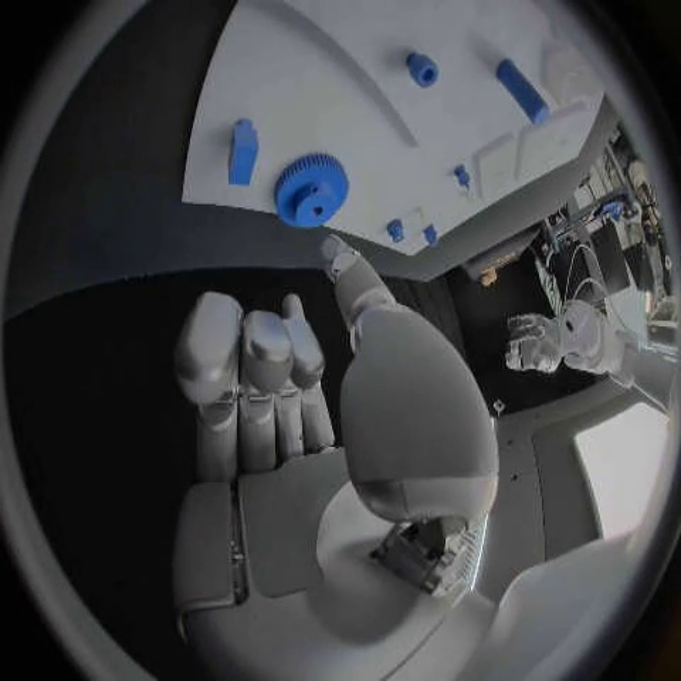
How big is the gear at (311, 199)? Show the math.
Actual size ≈ 4.6 cm
Endpoints: (311, 155), (311, 226)
Size in pixels = 226 - 155 = 71 px
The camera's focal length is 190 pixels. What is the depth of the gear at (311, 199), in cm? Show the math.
Distance = focal length * actual size / size in pixels = 190 * 4.6 / 71 = 12.3 cm
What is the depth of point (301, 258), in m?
0.250
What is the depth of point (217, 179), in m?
0.097
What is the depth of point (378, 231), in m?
0.241
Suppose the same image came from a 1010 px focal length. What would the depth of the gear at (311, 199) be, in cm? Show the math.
Distance = focal length * actual size / size in pixels = 1010 * 4.6 / 71 = 65.4 cm
